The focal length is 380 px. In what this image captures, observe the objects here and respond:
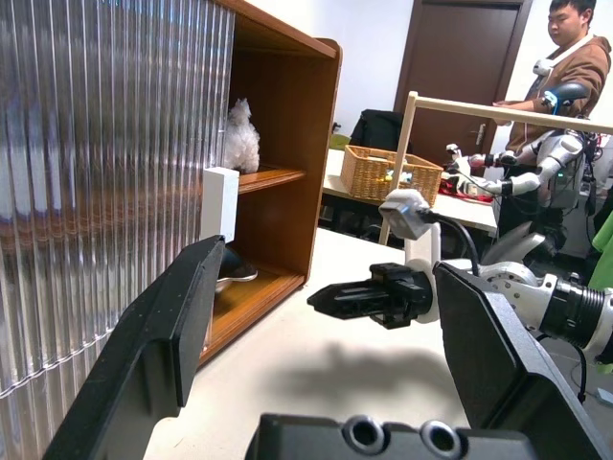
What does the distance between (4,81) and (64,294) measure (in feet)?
0.37

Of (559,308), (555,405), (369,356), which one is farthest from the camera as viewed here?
(369,356)

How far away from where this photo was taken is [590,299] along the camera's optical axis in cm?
33.4

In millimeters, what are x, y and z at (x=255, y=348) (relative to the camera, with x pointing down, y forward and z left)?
(126, 407, 55)

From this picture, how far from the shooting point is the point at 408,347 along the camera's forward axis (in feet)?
1.47

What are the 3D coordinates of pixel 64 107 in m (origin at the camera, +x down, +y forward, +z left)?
(-0.061, 0.183, 0.119)

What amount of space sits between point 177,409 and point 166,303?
0.02m

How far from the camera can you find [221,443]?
0.29 metres

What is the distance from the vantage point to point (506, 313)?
0.08m

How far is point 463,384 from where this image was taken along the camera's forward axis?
0.09m

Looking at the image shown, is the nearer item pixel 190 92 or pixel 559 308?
pixel 190 92

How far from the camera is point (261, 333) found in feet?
1.43

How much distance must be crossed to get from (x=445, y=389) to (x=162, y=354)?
15.06 inches

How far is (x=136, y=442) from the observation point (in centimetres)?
6.7

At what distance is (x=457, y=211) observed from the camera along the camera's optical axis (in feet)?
4.09

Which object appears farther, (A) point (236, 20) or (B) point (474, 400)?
(A) point (236, 20)

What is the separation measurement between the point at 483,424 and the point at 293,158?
1.433 feet
